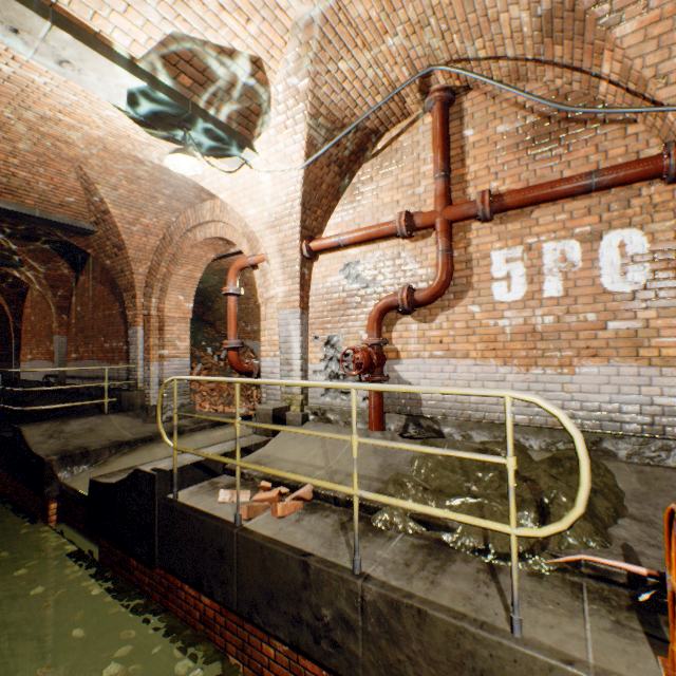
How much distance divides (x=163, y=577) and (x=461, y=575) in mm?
3223

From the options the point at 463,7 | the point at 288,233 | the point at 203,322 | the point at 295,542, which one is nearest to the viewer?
the point at 295,542

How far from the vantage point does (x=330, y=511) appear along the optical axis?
328cm

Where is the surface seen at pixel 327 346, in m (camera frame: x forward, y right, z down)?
(5.30, -0.16, 0.14)

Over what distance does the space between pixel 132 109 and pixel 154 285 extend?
4828 millimetres

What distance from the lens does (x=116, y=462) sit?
602 cm

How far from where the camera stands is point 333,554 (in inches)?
102

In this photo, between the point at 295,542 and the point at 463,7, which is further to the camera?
the point at 463,7

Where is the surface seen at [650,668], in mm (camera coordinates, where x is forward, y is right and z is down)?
(1628, 1503, 1590)

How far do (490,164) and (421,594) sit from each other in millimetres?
4366

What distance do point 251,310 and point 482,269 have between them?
10687 mm

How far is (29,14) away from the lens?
2.71 meters

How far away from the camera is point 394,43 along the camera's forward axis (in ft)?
11.6

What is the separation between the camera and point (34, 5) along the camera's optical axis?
2.70 metres

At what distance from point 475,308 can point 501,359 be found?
67 centimetres

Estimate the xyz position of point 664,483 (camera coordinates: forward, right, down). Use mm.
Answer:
(2896, 2801, 1245)

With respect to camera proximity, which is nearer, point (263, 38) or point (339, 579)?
point (339, 579)

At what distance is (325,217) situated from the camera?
5.39m

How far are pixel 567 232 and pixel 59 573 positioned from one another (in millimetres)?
8933

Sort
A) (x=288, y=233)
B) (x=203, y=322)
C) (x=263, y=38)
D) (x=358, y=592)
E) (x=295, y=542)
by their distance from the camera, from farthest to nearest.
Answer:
(x=203, y=322)
(x=288, y=233)
(x=263, y=38)
(x=295, y=542)
(x=358, y=592)

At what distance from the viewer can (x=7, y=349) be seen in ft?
44.0

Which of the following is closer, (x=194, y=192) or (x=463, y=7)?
(x=463, y=7)

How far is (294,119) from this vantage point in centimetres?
416
